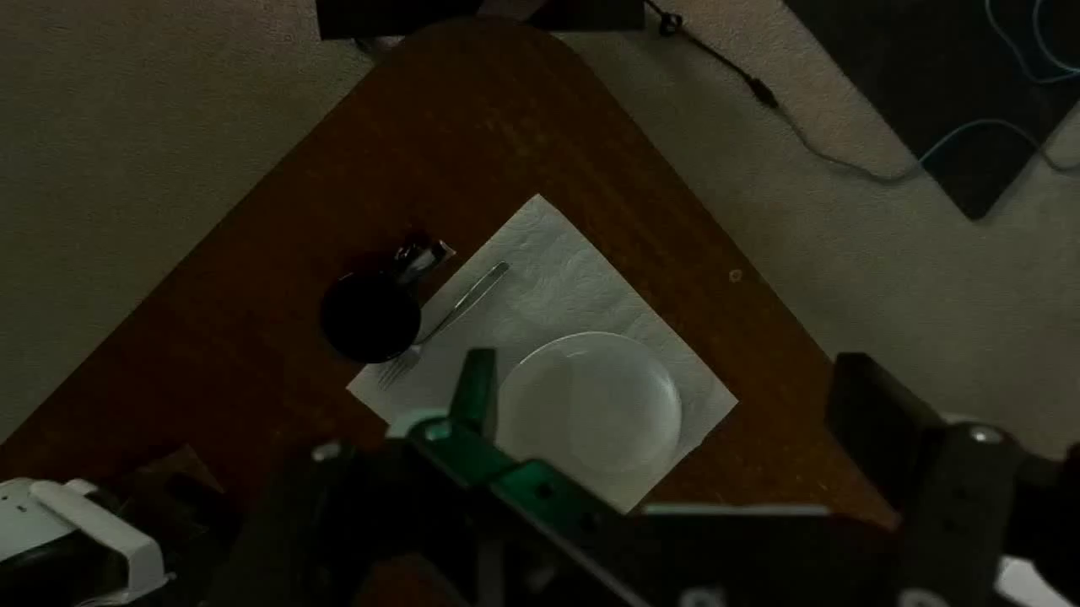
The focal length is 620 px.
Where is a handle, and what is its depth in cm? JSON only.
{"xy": [496, 272], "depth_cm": 63.2}
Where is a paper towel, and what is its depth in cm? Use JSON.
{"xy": [564, 293], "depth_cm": 65.1}
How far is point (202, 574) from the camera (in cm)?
56.8
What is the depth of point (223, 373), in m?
0.60
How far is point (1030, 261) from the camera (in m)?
1.70
